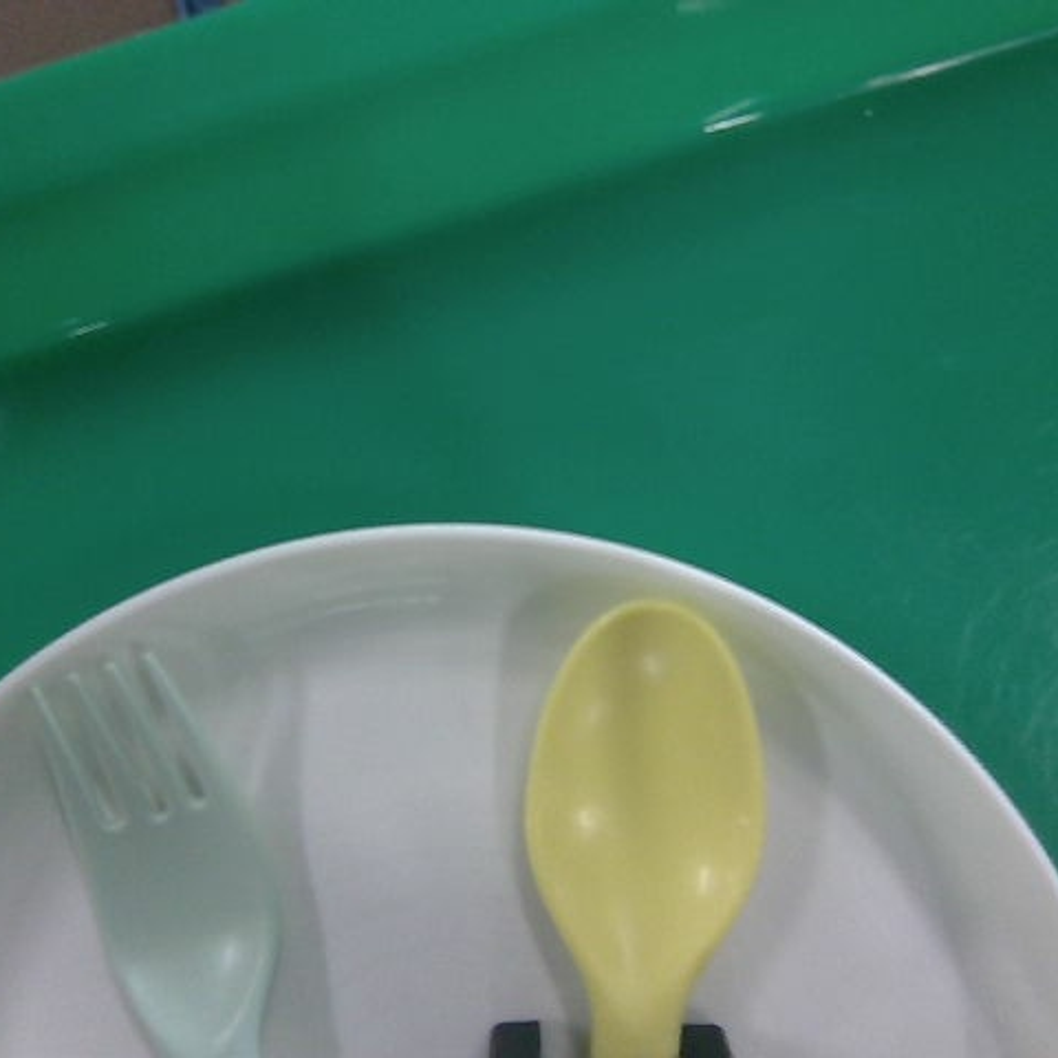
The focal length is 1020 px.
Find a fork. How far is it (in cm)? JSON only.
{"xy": [175, 904], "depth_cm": 15.0}
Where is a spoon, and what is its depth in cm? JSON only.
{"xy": [646, 805], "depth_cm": 14.3}
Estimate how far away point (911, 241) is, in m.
0.157
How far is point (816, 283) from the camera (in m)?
0.157
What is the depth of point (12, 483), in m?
0.157
